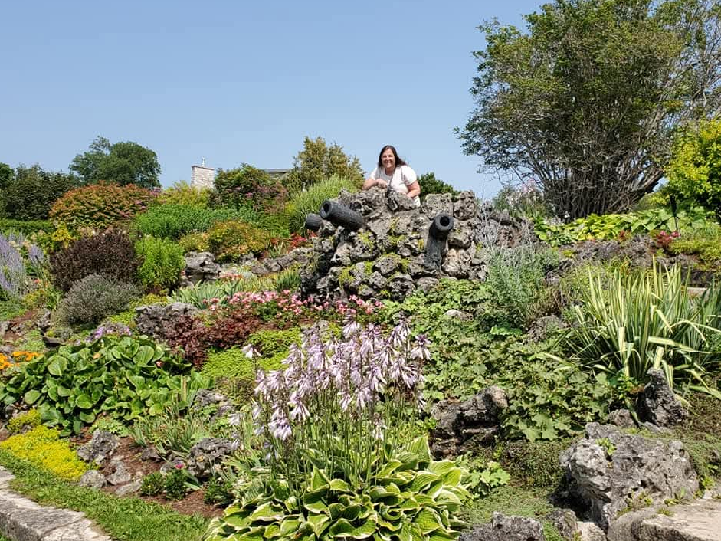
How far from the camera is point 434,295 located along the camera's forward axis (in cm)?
765

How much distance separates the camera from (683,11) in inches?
674

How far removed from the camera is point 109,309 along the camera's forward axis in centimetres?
1012

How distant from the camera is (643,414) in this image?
417 centimetres

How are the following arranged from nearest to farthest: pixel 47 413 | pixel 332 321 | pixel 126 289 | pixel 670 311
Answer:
pixel 670 311 < pixel 47 413 < pixel 332 321 < pixel 126 289

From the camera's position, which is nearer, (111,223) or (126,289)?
(126,289)

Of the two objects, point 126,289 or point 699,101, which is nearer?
point 126,289

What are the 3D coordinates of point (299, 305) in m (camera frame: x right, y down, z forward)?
(-0.90, 0.51, 8.42)

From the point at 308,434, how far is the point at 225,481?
43.7 inches

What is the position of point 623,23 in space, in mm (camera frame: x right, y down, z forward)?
(7167, -6739, 15690)

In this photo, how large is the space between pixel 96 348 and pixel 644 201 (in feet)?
56.4

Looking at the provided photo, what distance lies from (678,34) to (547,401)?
1704cm

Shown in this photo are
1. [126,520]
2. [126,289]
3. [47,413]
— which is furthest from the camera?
[126,289]

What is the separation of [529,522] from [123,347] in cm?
472

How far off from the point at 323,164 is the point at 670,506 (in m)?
24.4

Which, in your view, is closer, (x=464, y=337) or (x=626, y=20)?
(x=464, y=337)

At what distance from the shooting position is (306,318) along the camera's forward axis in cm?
821

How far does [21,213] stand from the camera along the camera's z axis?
3536 centimetres

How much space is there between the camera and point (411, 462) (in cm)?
345

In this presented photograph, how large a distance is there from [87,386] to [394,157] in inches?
231

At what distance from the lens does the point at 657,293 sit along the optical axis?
5.08 metres

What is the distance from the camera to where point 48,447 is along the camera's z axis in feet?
17.5

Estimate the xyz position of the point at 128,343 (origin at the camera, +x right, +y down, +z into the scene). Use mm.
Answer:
(-2495, 786, 6190)
